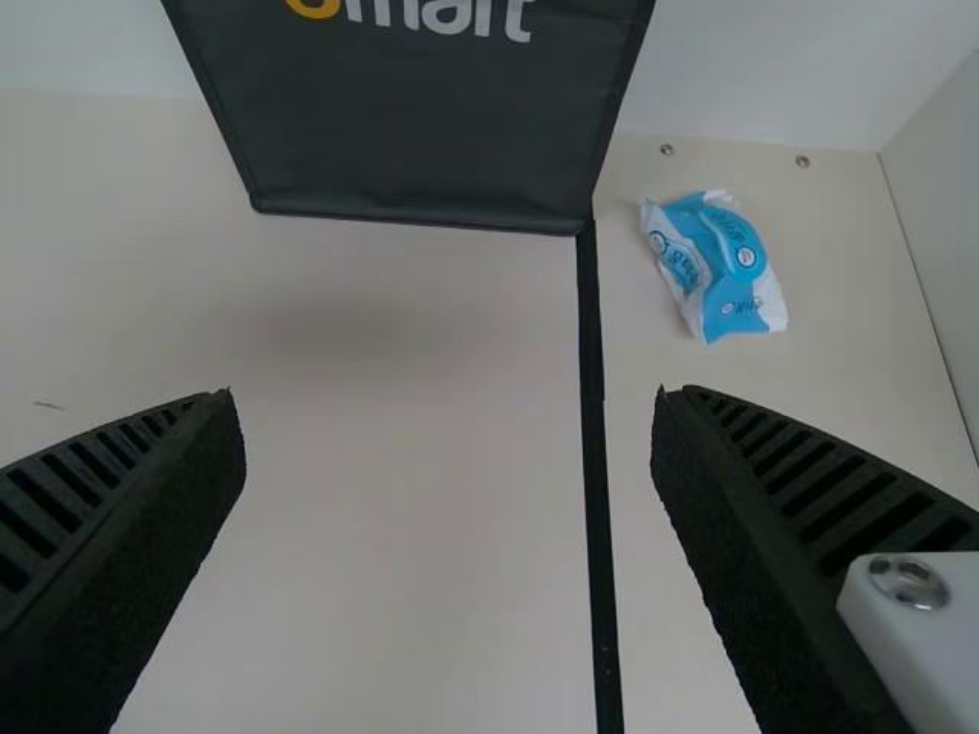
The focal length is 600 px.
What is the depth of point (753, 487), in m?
0.084
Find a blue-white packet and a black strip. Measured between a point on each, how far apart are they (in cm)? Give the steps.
Blue-white packet: pixel (715, 268), depth ≈ 46.4 cm
Black strip: pixel (589, 309), depth ≈ 50.6 cm
Offset in the image plane ≈ 9.5 cm
Depth offset = 50.6 − 46.4 = 4.2 cm
Total distance = √(offset in the image plane² + depth offset²) = √(9.5² + 4.2²) = 10.4 cm
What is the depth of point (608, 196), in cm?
56.1
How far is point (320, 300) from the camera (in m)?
0.489
